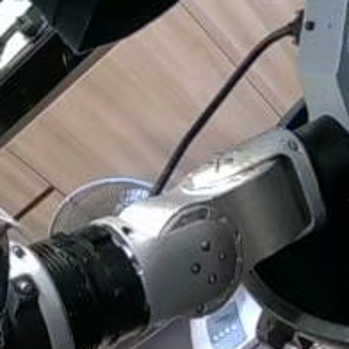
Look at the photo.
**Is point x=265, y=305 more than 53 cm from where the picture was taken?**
no

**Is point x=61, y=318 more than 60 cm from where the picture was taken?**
no

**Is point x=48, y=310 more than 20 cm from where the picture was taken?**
yes

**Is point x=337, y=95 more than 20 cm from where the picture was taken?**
yes

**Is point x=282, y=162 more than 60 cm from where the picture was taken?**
no

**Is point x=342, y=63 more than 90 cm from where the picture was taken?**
no

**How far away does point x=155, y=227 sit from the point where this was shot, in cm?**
30.9 cm

